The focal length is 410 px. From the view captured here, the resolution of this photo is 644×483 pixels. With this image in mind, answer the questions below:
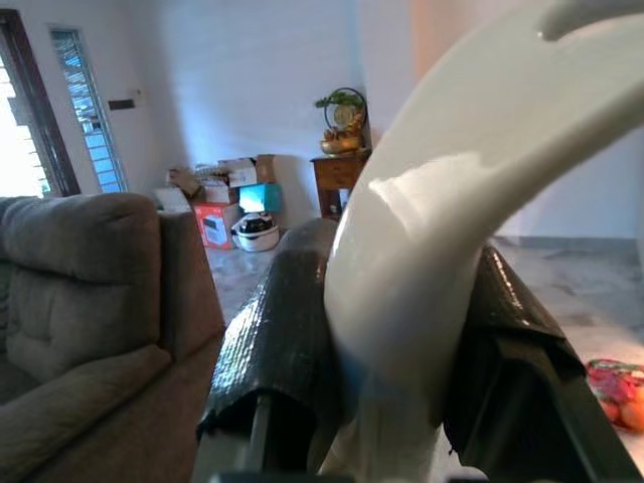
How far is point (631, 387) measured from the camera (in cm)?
123.4

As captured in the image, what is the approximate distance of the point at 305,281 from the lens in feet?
0.208

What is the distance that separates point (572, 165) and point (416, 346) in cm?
3.5

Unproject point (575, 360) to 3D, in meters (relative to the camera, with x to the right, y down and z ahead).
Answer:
(0.038, 0.019, 0.060)

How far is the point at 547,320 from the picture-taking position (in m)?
0.062

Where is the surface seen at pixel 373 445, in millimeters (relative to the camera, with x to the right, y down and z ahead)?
(9, 35, 68)

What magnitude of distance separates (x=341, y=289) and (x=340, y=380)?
14 mm

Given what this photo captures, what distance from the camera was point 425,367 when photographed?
6.0 cm

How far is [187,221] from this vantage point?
3.747 ft

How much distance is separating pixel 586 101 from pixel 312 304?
0.157ft

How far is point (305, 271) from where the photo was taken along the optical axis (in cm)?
6.5

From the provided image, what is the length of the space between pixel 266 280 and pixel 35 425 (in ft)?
3.545

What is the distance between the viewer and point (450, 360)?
0.204 feet

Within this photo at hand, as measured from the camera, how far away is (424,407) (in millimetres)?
66

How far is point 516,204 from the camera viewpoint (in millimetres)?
62

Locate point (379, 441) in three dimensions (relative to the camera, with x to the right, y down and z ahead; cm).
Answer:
(1.0, 3.5, 6.8)

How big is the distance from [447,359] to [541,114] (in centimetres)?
3.9
